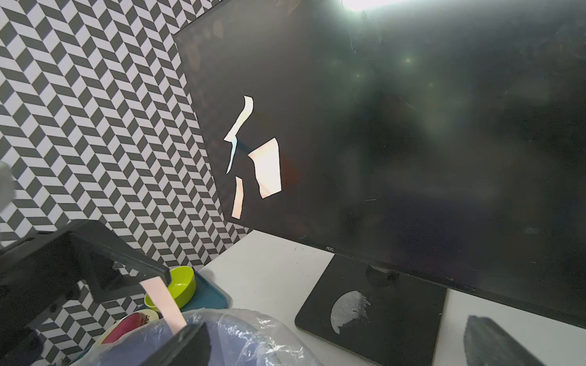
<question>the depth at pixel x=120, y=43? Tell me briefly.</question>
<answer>Pixel x=120, y=43 sits 560 mm from the camera.</answer>
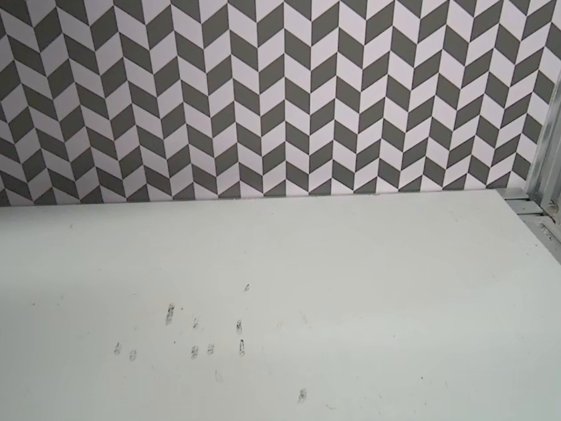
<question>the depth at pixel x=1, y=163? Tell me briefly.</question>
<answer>Pixel x=1, y=163 sits 430 mm from the camera.</answer>
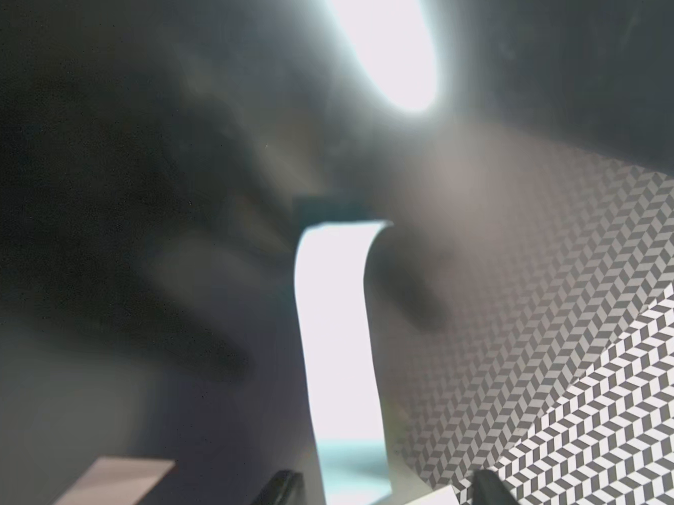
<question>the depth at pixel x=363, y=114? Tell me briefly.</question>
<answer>Pixel x=363, y=114 sits 86 mm from the camera.</answer>
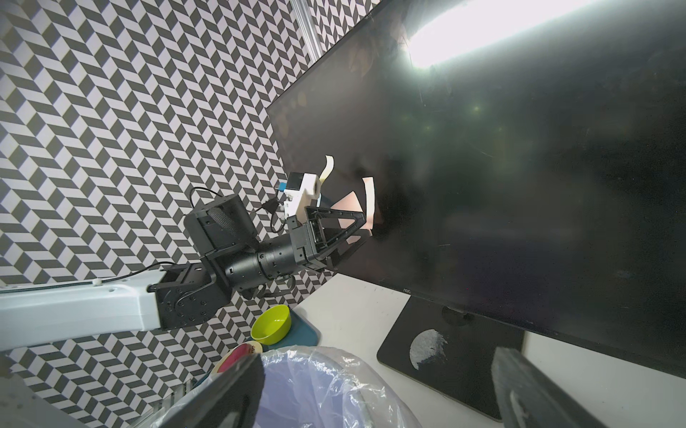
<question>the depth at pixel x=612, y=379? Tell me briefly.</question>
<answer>Pixel x=612, y=379 sits 347 mm from the camera.</answer>
